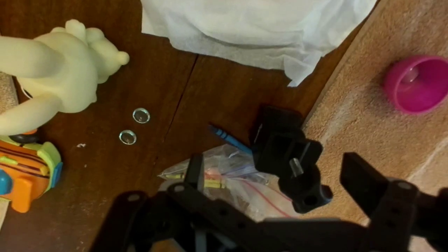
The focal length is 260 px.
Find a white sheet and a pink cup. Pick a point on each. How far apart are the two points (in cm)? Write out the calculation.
White sheet: at (252, 32), depth ≈ 23.9 cm
Pink cup: at (420, 91), depth ≈ 26.9 cm
Difference across the image ≈ 18.6 cm
Depth difference = 26.9 − 23.9 = 3.0 cm
Distance = √(difference across the image² + depth difference²) = √(18.6² + 3.0²) = 18.8 cm
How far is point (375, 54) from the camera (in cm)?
25.9
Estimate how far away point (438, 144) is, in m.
0.316
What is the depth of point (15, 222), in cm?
37.0
